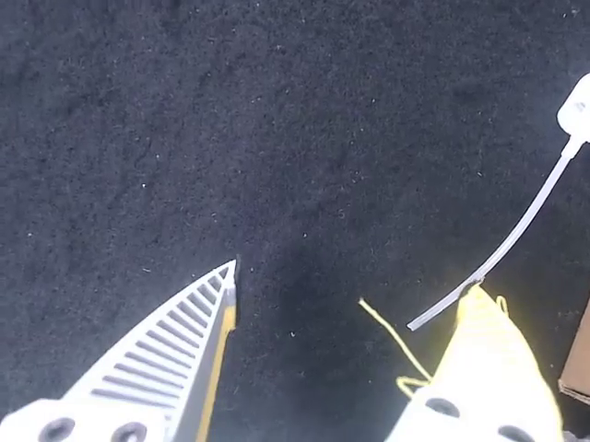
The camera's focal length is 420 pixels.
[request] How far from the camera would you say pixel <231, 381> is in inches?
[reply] 6.1 in
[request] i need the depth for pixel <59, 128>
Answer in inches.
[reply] 6.6 in
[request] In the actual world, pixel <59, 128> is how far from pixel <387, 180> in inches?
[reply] 5.2 in
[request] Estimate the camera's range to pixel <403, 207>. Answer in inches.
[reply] 6.6 in
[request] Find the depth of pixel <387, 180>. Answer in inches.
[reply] 6.6 in
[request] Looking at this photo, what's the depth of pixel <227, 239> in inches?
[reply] 6.4 in
